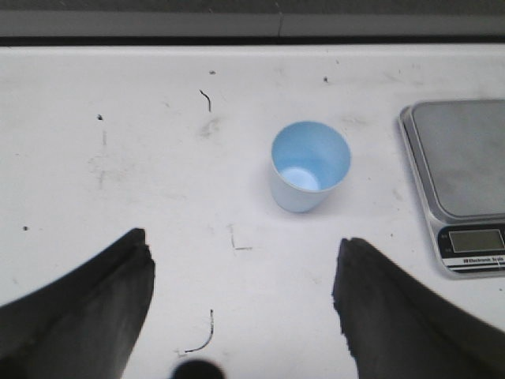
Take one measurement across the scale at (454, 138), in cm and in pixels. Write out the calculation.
Real size: about 19.3 cm
Edge pixels: (452, 101), (452, 273)
Size in the image = 273 - 101 = 172 px
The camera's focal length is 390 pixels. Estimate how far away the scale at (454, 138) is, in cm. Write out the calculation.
Depth = focal length * real size / size in the image = 390 * 19.3 / 172 = 43.8 cm
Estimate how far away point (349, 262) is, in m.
0.10
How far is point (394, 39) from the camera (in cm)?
53.1
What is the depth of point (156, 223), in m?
0.40
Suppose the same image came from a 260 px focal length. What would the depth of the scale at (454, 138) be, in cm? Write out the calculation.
Depth = focal length * real size / size in the image = 260 * 19.3 / 172 = 29.2 cm
